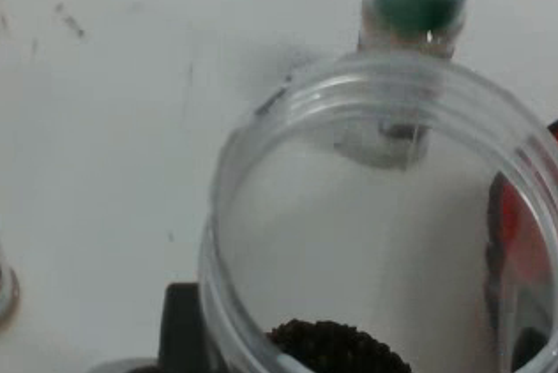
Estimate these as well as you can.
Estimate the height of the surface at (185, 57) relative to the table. Its height is 0 cm.
